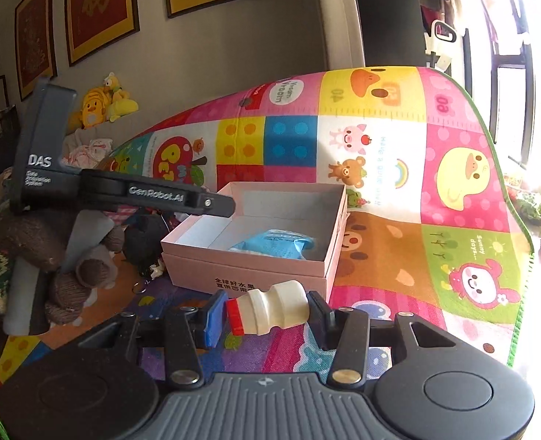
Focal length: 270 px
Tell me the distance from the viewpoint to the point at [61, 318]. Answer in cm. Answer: Roughly 13.8 centimetres.
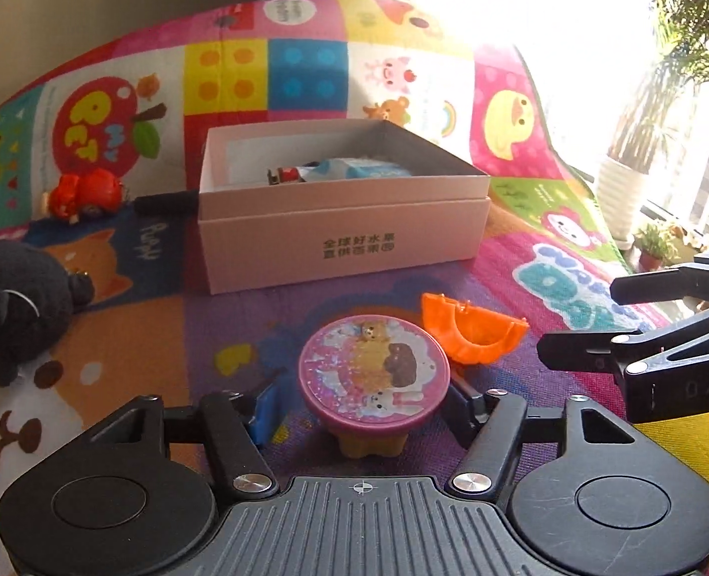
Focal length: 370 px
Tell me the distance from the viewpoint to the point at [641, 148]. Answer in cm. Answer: Roughly 121.6 centimetres.
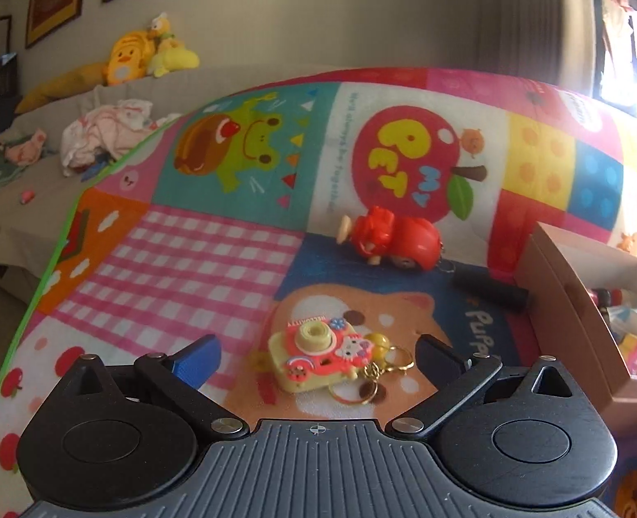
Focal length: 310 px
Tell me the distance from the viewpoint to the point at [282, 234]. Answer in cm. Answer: Roughly 31.6 centimetres.
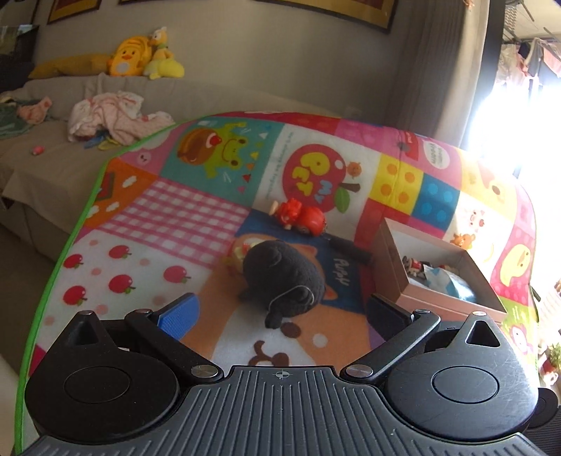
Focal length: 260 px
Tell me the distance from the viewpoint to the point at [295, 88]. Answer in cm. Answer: Roughly 114.7 centimetres.
